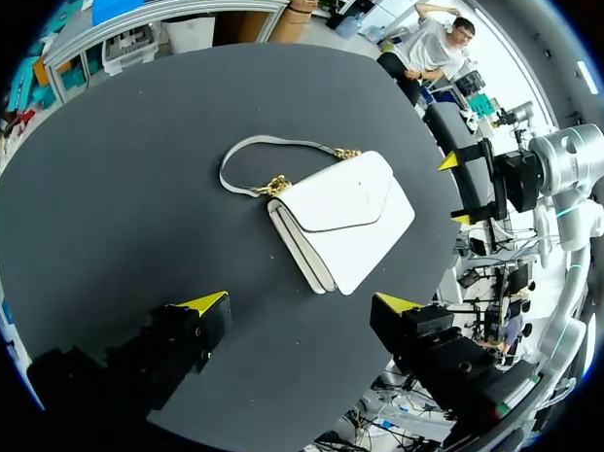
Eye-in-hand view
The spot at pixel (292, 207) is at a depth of 21 cm.
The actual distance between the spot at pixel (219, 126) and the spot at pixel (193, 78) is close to 12 cm.
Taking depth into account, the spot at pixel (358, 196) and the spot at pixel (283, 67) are 31 cm apart.
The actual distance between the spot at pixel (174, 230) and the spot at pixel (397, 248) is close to 35 cm.
